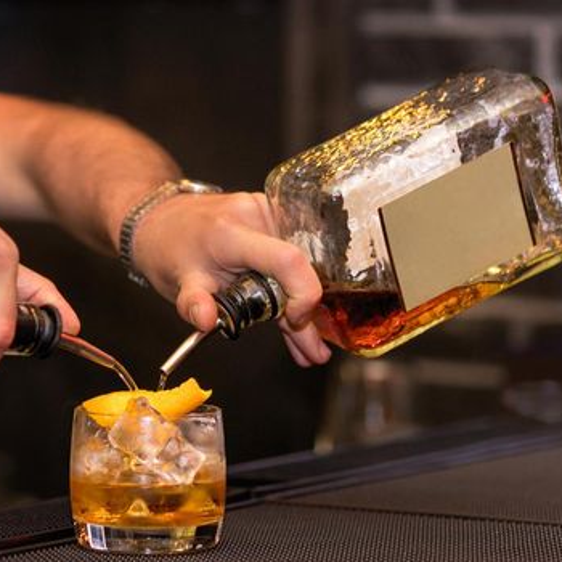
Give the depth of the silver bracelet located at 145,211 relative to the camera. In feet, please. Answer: 5.5 ft
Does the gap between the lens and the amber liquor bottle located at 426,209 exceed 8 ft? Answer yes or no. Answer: No
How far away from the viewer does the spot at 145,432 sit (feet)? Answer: 4.4 ft
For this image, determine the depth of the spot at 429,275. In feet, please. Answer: 4.6 ft
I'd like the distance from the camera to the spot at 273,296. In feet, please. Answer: 4.8 ft
